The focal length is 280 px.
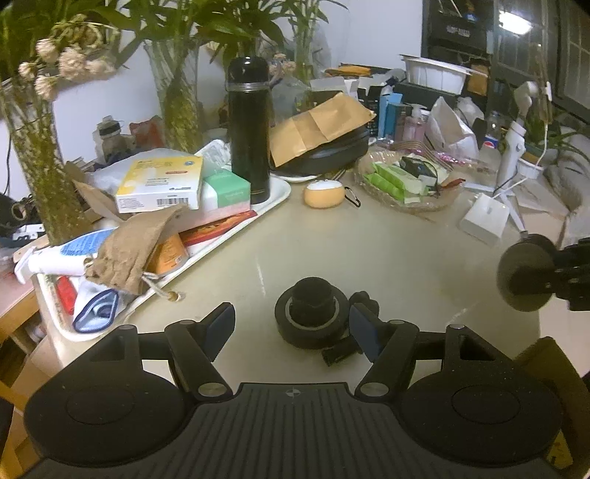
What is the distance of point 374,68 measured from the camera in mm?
1164

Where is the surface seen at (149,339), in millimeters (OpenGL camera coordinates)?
(-50, -33, -83)

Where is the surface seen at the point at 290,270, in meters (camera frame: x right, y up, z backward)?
(-0.002, -0.031, -0.338)

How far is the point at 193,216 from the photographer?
1.177ft

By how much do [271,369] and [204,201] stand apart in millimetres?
238

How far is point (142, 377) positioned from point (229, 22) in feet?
1.57

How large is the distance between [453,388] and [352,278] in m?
0.28

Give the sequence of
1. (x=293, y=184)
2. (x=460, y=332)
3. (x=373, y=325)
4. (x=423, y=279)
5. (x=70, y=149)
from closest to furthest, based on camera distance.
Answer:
1. (x=460, y=332)
2. (x=373, y=325)
3. (x=423, y=279)
4. (x=293, y=184)
5. (x=70, y=149)

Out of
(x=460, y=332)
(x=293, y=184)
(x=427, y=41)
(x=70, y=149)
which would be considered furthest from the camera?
(x=427, y=41)

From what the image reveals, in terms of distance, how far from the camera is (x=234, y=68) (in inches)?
12.86

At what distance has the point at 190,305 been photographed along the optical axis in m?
0.29

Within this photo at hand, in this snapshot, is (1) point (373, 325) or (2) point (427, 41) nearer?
(1) point (373, 325)

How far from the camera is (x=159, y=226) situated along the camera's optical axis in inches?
10.54

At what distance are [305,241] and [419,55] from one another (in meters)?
1.30

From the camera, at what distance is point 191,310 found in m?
0.28

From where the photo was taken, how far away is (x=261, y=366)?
237mm

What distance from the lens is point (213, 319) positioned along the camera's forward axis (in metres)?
0.12

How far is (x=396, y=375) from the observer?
6.5cm

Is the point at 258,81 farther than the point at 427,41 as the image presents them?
No

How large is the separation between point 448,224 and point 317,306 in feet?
1.06

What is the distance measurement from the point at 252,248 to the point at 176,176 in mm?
143

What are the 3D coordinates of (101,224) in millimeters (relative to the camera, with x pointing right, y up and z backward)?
(-328, 36, -389)

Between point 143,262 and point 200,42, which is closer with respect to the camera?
point 143,262
